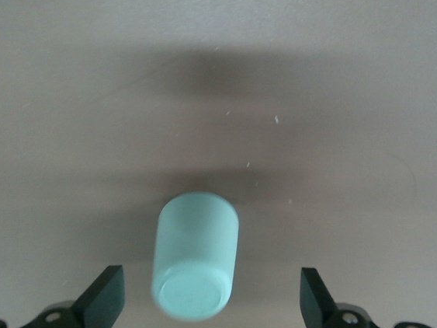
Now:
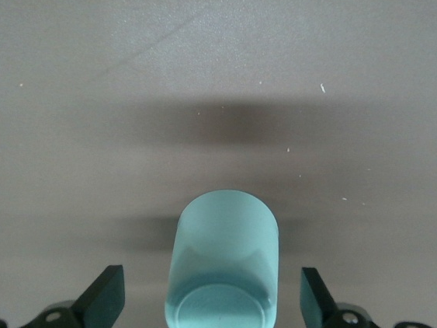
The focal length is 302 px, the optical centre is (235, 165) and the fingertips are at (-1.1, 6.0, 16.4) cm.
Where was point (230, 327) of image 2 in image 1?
[199, 299]
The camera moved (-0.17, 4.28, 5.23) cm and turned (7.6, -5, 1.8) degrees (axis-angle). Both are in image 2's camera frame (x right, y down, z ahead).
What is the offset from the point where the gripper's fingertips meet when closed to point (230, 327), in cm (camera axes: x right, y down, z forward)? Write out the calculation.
In image 1: (199, 299)
Lens distortion: small
Without the rotation = (199, 299) rotated by (-7.6, 5, -1.8) degrees = (229, 350)
Shift in y = 350 - 327 = 23 px
Pixels from centre = 350 - 165 = 185 px
Depth = (focal length * move down - pixels from centre * move ahead) / shift = (302 * 4.28 - 185 * 5.23) / 23 = (1292.56 - 967.55) / 23 = 325.01 / 23 = 14.1 cm
Right of the camera = (x - centre x) * depth / focal length = (230 - 235) * 14.1 / 302 = -0.2 cm
Down from the camera = (y - centre y) * depth / focal length = (327 - 165) * 14.1 / 302 = 7.6 cm
Offset = (right, down, depth) - fingertips = (-0.2, 7.6, 14.1) - (-1.1, 6.0, 16.4) = (0.9, 1.6, -2.3) cm
Is that point where the fingertips would close? maybe
